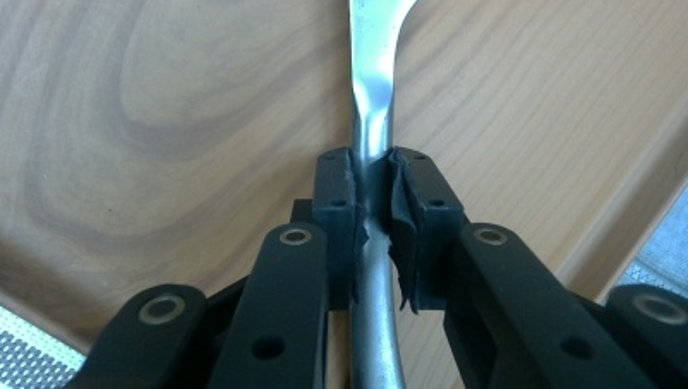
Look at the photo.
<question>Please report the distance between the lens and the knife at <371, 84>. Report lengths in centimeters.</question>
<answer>9.7 centimeters</answer>
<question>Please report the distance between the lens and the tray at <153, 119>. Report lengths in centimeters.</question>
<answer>9.8 centimeters</answer>
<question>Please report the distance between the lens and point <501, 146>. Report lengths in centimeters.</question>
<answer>12.2 centimeters</answer>
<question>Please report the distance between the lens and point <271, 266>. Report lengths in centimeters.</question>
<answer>6.6 centimeters</answer>
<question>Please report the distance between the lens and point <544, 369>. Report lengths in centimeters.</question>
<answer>4.7 centimeters</answer>
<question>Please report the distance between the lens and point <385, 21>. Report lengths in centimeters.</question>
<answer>9.5 centimeters</answer>
